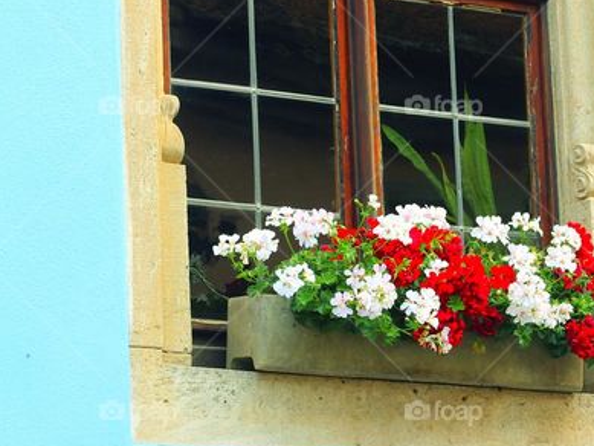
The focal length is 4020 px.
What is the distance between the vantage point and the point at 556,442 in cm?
996

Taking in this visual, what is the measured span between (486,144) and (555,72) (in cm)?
31

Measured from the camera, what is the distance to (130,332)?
9.30 meters

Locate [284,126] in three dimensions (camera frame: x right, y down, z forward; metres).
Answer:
(-0.03, -0.25, 10.29)

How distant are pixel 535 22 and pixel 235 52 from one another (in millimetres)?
1038

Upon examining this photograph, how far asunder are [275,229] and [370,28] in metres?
0.69

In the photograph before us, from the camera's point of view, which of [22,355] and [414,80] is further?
[414,80]

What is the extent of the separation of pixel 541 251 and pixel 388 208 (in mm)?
474

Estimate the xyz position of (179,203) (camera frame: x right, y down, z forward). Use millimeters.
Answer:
(-281, -46, 9624)

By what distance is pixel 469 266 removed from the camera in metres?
9.45

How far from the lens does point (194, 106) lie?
1014 cm

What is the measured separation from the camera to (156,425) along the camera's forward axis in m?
9.26

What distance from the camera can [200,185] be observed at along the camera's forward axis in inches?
395

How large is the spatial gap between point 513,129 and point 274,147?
0.85 m

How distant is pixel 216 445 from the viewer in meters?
9.33

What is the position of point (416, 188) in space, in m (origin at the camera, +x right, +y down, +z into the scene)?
(0.31, -0.09, 10.42)

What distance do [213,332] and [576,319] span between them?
0.89 m

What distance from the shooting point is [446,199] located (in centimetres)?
1046

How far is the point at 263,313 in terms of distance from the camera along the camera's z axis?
939 cm
